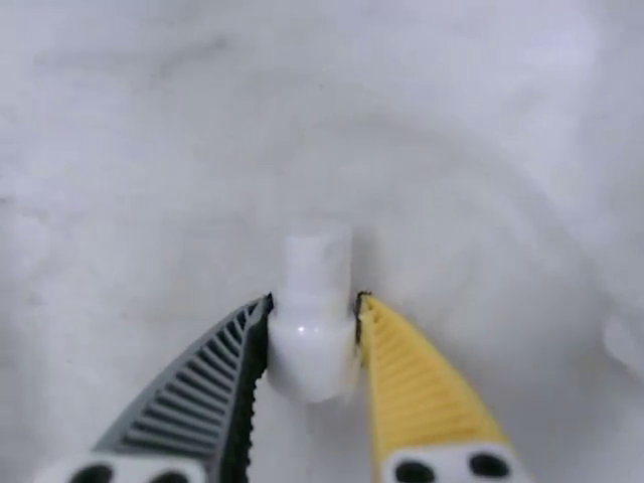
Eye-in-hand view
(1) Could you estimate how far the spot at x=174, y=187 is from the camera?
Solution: About 127 millimeters.
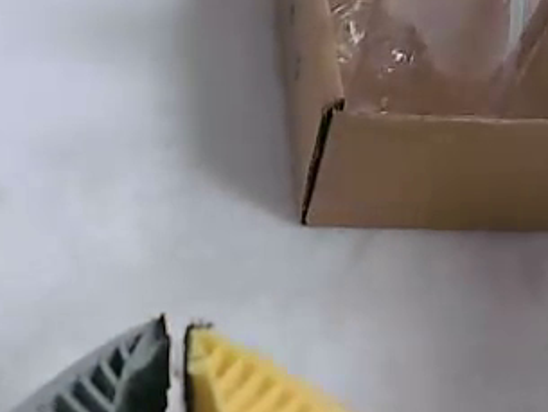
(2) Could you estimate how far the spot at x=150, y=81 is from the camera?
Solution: About 297 millimeters.
